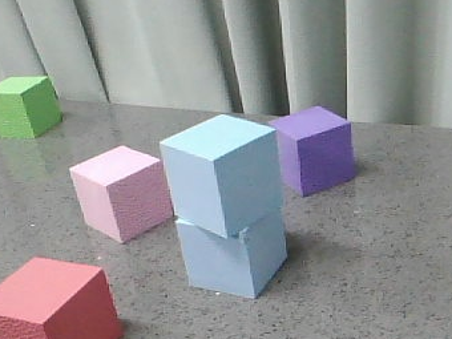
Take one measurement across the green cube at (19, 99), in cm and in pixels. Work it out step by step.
Real size: about 8.2 cm
Endpoints: (12, 78), (32, 137)
Apparent size = sqrt((32 - 12)^2 + (137 - 78)^2) = 62 px
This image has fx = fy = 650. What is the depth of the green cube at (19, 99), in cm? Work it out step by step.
Depth = focal length * real size / apparent size = 650 * 8.2 / 62 = 86.0 cm
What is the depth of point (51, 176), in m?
0.735
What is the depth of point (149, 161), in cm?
59.4
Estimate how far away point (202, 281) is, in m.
0.513
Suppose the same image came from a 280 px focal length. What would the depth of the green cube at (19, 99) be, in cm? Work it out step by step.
Depth = focal length * real size / apparent size = 280 * 8.2 / 62 = 37.0 cm
